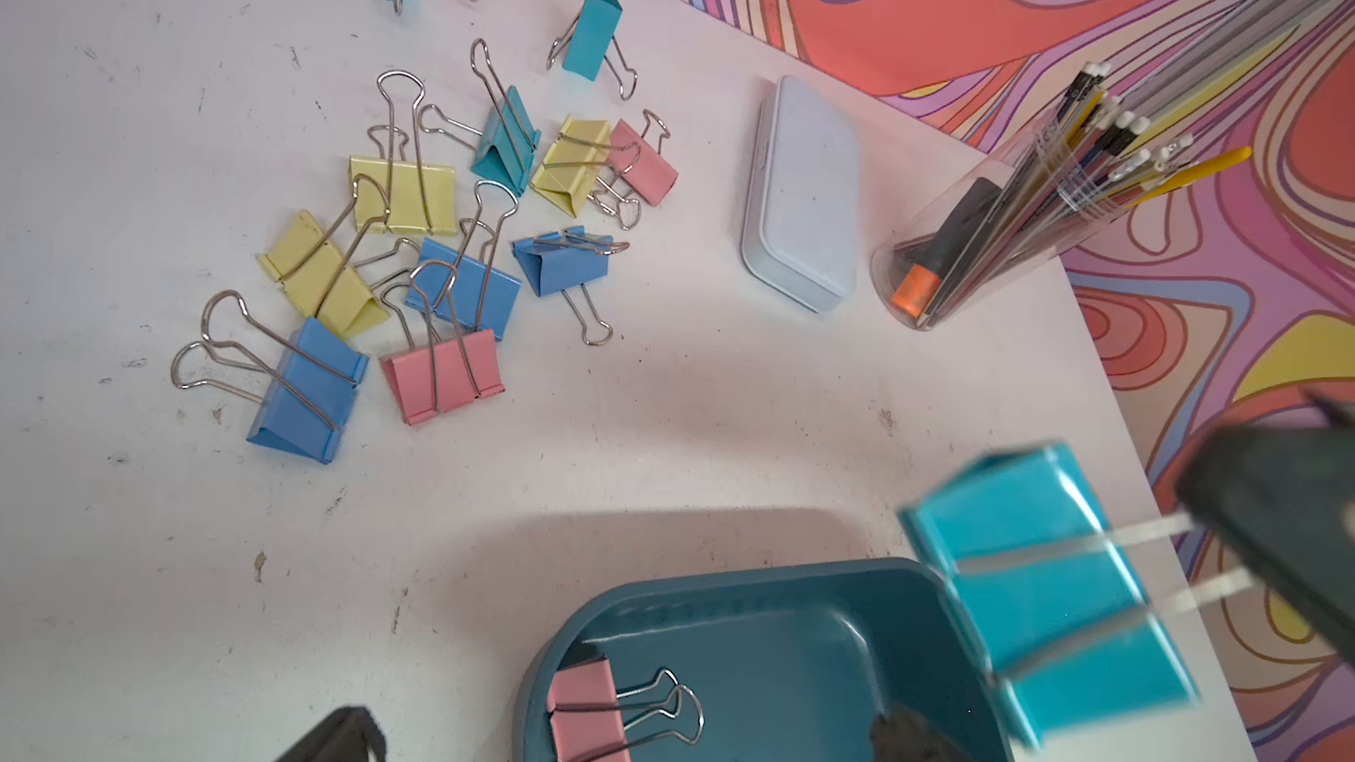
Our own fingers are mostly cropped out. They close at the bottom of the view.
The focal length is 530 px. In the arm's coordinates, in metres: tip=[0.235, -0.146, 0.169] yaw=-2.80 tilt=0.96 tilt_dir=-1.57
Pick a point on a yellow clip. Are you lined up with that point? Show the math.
Yellow clip: pixel (354, 312)
Going straight down, the gripper lands at: (459, 713)
Offset right in the picture ≈ -0.069 m
Offset up in the picture ≈ 0.158 m
Picture right, in the arm's axes = (cos(yaw), sin(yaw)) = (cos(-2.80), sin(-2.80)) = (-0.942, -0.335)
Picture up, in the arm's axes = (-sin(yaw), cos(yaw)) = (0.335, -0.942)
Move = offset right × picture right + offset up × picture up = -0.069 × (-0.942, -0.335) + 0.158 × (0.335, -0.942) = (0.118, -0.126) m
New position = tip + move = (0.235, -0.146) + (0.118, -0.126) = (0.353, -0.272) m
Length of the move = √(0.118² + (-0.126)²) = 0.173 m
Lined up (within 0.02 m)? 0.173 ≥ 0.02, so no
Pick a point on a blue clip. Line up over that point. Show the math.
Blue clip: pixel (1022, 501)
Going straight down, the gripper lands at: (459, 713)
Offset right in the picture ≈ 0.069 m
Offset up in the picture ≈ 0.039 m
Picture right, in the arm's axes = (cos(yaw), sin(yaw)) = (cos(-2.80), sin(-2.80)) = (-0.942, -0.335)
Picture up, in the arm's axes = (-sin(yaw), cos(yaw)) = (0.335, -0.942)
Move = offset right × picture right + offset up × picture up = 0.069 × (-0.942, -0.335) + 0.039 × (0.335, -0.942) = (-0.052, -0.060) m
New position = tip + move = (0.235, -0.146) + (-0.052, -0.060) = (0.183, -0.206) m
Length of the move = √((-0.052)² + (-0.060)²) = 0.079 m
Lined up before moving (within 0.02 m)? 0.079 ≥ 0.02, so no
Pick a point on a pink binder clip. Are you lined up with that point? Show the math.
Pink binder clip: pixel (444, 375)
Going straight down, the gripper lands at: (459, 713)
Offset right in the picture ≈ -0.026 m
Offset up in the picture ≈ 0.140 m
Picture right, in the arm's axes = (cos(yaw), sin(yaw)) = (cos(-2.80), sin(-2.80)) = (-0.942, -0.335)
Picture up, in the arm's axes = (-sin(yaw), cos(yaw)) = (0.335, -0.942)
Move = offset right × picture right + offset up × picture up = -0.026 × (-0.942, -0.335) + 0.140 × (0.335, -0.942) = (0.071, -0.123) m
New position = tip + move = (0.235, -0.146) + (0.071, -0.123) = (0.306, -0.269) m
Length of the move = √(0.071² + (-0.123)²) = 0.142 m
Lined up (within 0.02 m)? 0.142 ≥ 0.02, so no
